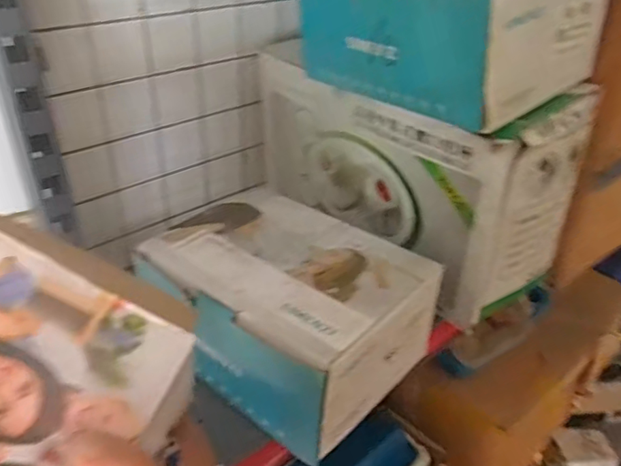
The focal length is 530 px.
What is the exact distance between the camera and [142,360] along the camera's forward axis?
0.26 m

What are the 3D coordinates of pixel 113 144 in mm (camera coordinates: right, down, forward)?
(-196, -88, 528)

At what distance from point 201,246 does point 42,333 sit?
18.7 cm

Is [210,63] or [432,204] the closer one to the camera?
[432,204]

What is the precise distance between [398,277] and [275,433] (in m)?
0.15

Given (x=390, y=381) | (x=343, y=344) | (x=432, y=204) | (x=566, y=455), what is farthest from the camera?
(x=566, y=455)

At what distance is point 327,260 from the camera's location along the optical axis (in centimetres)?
42.2

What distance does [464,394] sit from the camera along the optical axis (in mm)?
753

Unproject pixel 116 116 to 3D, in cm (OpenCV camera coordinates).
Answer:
(-19.1, -11.4, 52.3)

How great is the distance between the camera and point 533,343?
81.5cm

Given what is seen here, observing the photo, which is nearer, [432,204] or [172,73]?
[432,204]

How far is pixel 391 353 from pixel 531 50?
0.25m

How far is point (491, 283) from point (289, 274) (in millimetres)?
188

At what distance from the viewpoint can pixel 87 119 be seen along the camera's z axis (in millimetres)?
494

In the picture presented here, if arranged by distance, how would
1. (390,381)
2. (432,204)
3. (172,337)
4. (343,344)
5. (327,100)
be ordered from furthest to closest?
1. (327,100)
2. (432,204)
3. (390,381)
4. (343,344)
5. (172,337)

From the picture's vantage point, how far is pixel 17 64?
423 mm

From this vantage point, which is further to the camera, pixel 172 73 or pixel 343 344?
pixel 172 73

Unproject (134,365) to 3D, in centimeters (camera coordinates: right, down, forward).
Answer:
(-8.5, 6.4, 25.8)

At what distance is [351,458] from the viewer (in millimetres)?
666

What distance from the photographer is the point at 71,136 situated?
483 millimetres

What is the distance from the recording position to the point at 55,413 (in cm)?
23.8

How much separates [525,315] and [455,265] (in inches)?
15.04

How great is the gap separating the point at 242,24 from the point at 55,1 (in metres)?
0.20
